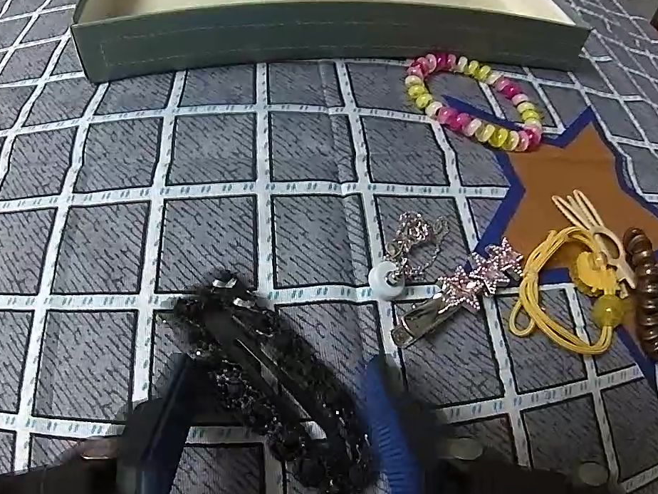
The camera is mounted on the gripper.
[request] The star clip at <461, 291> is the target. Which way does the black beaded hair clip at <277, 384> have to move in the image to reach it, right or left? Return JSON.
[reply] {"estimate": "right"}
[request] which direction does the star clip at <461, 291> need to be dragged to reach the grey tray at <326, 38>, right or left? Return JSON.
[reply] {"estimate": "left"}
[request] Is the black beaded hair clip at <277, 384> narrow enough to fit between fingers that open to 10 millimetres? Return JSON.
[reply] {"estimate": false}
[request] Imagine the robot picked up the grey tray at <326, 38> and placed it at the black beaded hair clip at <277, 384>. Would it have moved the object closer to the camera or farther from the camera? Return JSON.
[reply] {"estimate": "closer"}
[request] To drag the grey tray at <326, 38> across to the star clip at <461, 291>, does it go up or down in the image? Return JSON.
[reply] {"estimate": "down"}
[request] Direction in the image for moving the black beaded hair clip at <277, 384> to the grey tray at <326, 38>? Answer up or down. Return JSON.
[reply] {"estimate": "up"}
